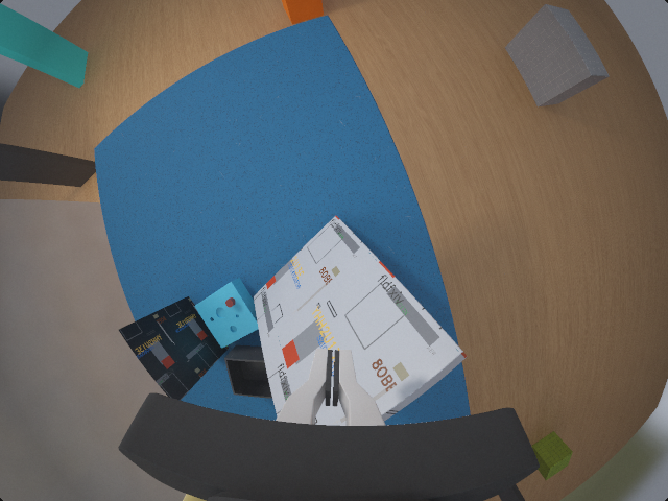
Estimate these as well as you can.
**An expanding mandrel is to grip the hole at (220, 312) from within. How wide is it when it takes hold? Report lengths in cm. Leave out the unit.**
1.7

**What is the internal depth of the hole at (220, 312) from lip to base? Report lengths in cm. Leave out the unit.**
0.4

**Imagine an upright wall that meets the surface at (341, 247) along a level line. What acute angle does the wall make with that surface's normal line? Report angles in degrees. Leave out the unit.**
57

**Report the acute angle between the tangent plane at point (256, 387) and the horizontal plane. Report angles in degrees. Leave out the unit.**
90

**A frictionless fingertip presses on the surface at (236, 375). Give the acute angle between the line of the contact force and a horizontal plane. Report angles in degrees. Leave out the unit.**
1

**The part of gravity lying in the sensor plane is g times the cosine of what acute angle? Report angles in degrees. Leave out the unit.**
84

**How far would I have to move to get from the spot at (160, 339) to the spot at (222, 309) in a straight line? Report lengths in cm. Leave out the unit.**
10.2

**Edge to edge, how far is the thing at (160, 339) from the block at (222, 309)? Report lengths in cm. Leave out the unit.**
1.1

